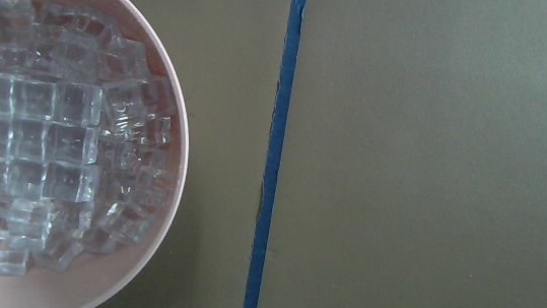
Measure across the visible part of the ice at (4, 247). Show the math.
Actual span ≈ 2.7 cm
Edges: (4, 230), (4, 273)
Span in the image = 273 - 230 = 43 px
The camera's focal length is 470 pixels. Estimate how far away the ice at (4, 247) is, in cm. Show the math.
Depth = focal length × actual span / span in the image = 470 × 2.7 / 43 = 29.5 cm
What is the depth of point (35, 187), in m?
0.284
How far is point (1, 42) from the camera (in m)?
0.286
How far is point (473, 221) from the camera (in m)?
0.334
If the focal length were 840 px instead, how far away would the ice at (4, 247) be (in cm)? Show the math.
Depth = focal length × actual span / span in the image = 840 × 2.7 / 43 = 52.7 cm
